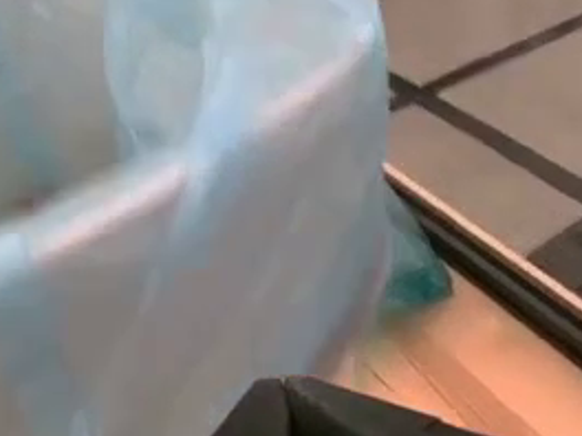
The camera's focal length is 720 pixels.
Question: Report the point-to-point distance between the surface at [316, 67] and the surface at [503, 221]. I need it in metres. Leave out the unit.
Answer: 1.642

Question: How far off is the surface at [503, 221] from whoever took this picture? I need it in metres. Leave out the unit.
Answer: 1.724

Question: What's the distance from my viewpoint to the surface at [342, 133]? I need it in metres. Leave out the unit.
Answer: 0.160

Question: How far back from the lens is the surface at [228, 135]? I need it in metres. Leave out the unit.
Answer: 0.138

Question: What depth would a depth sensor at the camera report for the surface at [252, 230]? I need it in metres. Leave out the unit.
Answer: 0.149

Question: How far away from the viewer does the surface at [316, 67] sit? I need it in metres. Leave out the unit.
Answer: 0.155

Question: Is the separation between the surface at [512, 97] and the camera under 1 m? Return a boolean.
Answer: False

